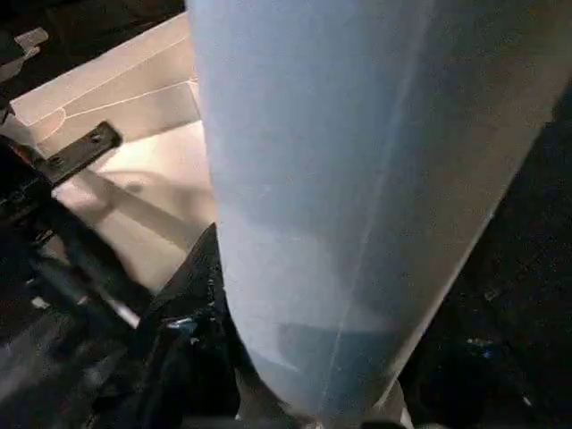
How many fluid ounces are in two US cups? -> 16 fluid ounces
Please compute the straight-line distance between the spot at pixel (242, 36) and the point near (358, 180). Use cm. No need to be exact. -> 2 cm
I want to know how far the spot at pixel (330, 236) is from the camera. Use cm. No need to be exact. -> 5 cm
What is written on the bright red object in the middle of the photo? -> The object in the middle is pale blue-grey rather than red, and no writing can be seen on it.
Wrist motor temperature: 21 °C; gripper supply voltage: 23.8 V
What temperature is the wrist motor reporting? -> The wrist motor is reporting 21 °C.
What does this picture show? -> A large, smooth, pale blue-grey object that narrows to a rounded end fills the middle of the view, with dark parts around it and a whitish tray-like shape at the left.
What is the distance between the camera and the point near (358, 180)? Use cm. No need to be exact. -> 4 cm
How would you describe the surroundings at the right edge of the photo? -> They are very dark, with hardly any detail visible.
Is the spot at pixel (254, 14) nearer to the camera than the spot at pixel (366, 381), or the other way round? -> The spot at pixel (254, 14)
